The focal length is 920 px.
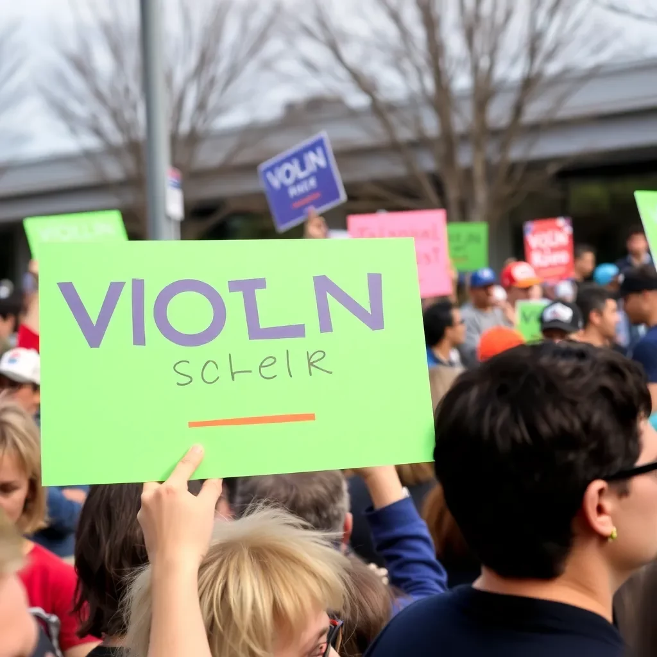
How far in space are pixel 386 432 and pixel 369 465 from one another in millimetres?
72

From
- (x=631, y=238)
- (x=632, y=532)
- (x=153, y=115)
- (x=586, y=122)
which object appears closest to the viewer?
(x=632, y=532)

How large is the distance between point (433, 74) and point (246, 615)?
18350mm

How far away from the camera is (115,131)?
75.2 feet

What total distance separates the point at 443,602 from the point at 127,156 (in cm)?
2358

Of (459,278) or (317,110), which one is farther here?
(317,110)

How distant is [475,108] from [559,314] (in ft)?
48.1

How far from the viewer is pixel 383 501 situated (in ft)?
7.47

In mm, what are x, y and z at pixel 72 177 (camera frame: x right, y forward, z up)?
(-7783, 27969, 4588)

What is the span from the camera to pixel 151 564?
4.69 ft

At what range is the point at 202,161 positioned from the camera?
2525cm

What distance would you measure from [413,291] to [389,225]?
5403mm

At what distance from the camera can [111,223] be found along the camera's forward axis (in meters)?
5.82

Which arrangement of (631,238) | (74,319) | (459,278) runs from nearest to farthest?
(74,319) → (631,238) → (459,278)

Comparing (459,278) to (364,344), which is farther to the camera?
(459,278)

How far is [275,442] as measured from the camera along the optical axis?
5.36 feet

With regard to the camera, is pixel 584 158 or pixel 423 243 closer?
pixel 423 243

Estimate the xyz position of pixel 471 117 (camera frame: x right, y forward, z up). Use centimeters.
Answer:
(318, 2050, 471)

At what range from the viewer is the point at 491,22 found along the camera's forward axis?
17.8 meters

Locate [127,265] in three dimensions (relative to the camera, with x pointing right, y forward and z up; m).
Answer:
(-0.37, 1.69, 0.11)

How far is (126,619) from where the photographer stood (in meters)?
1.90

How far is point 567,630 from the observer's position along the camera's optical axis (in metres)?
1.24

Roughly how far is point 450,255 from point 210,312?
8967mm
